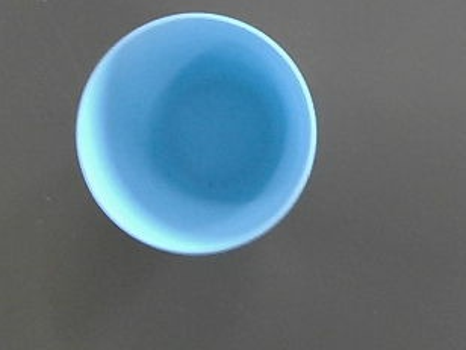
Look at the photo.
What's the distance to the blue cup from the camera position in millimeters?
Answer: 299 millimetres
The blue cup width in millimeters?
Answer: 77 millimetres
